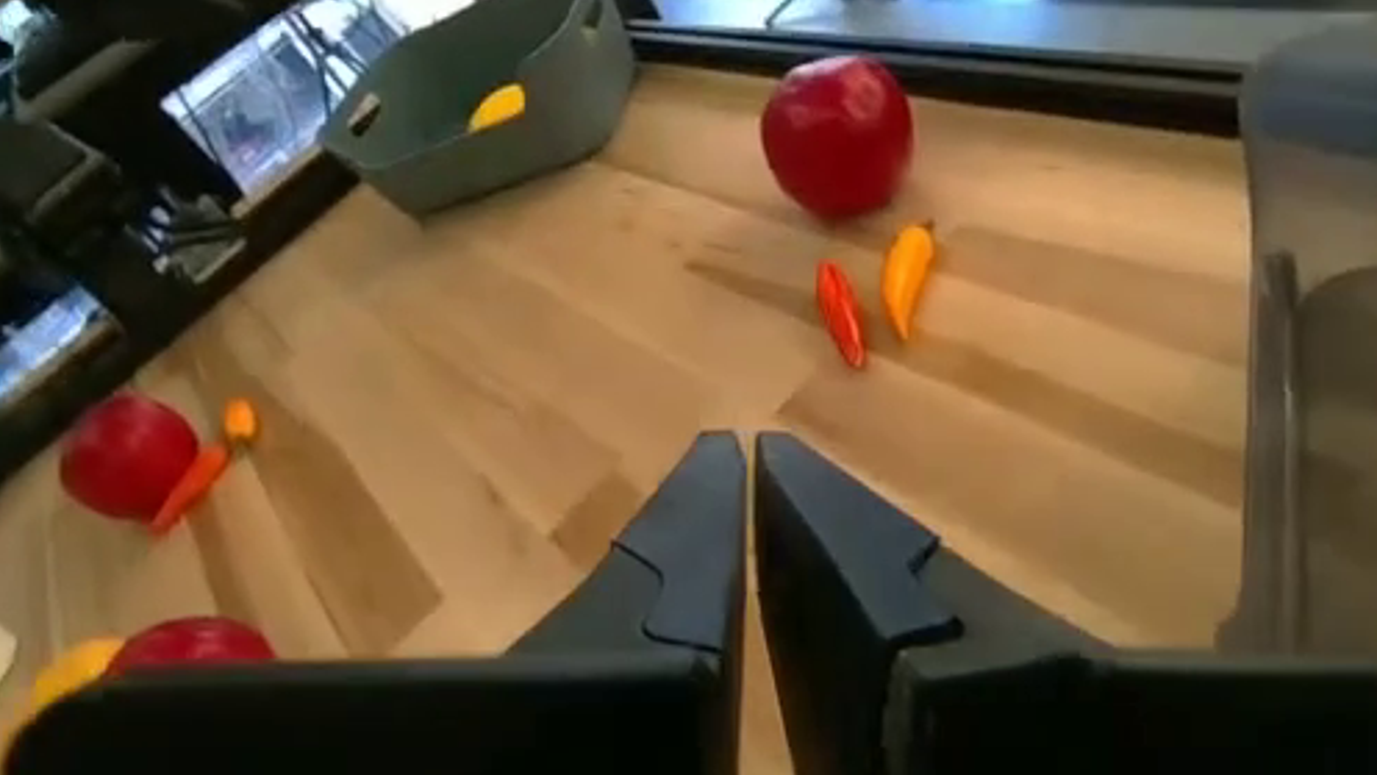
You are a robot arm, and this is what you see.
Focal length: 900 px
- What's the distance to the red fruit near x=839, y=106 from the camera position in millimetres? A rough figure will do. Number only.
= 372
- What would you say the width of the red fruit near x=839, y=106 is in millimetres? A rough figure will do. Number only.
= 61
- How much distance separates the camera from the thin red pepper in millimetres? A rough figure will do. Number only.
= 351
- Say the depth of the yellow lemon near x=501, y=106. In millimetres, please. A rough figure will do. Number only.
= 566
